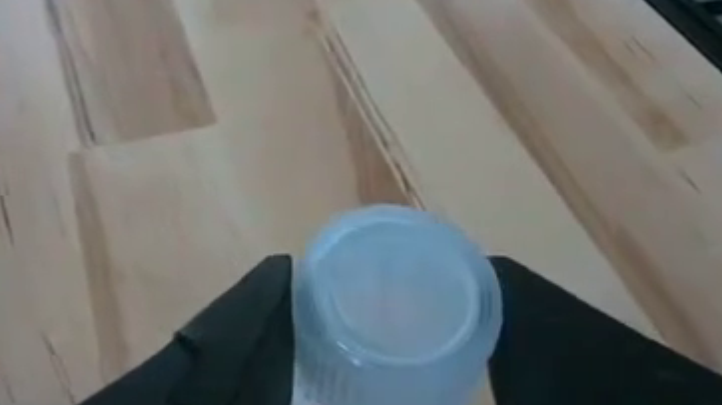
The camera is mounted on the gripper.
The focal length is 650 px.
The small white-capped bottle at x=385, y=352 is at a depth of 91 mm.
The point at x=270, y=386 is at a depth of 79 mm.
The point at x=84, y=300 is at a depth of 154 mm.
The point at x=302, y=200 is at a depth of 181 mm.
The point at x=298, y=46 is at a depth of 221 mm.
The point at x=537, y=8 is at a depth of 250 mm.
